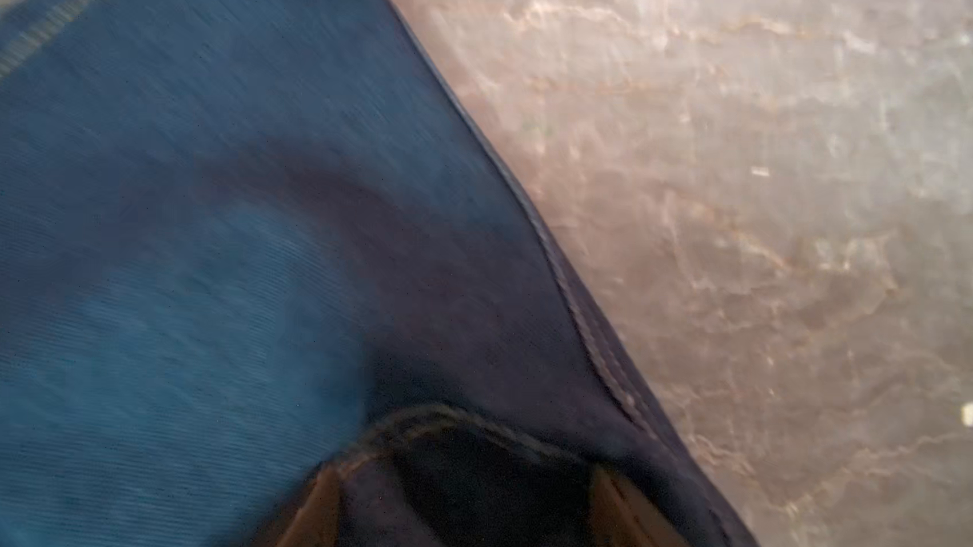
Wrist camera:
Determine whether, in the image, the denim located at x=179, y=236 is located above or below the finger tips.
In the image, the denim located at x=179, y=236 is above the finger tips.
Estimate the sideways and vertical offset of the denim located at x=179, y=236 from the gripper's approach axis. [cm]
Move 7.6 cm to the left and 4.9 cm up.
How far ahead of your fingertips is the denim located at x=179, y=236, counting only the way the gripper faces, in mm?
It's 32 mm.
